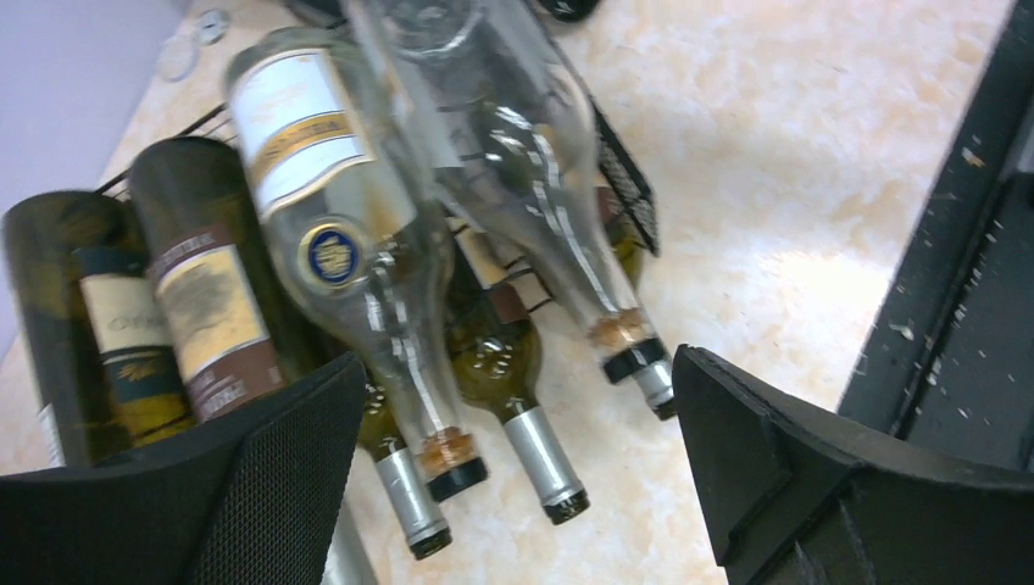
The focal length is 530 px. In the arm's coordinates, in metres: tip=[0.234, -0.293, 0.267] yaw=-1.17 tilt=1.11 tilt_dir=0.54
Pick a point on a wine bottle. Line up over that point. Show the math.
Wine bottle: at (59, 222)
Going straight down, the gripper lands at: (614, 391)
Error right in the image: about -0.308 m
Error up in the image: about 0.094 m
Image right, in the arm's axes = (cos(yaw), sin(yaw)) = (cos(-1.17), sin(-1.17)) = (0.390, -0.921)
Image up, in the arm's axes = (-sin(yaw), cos(yaw)) = (0.921, 0.390)
Move = error right * image right + error up * image up = -0.308 * (0.390, -0.921) + 0.094 * (0.921, 0.390) = (-0.034, 0.320) m
New position = tip + move = (0.234, -0.293) + (-0.034, 0.320) = (0.200, 0.027) m
Distance to move = sqrt((-0.034)^2 + 0.320^2) = 0.322 m
Lined up before moving (within 0.02 m)? 0.322 >= 0.02, so no
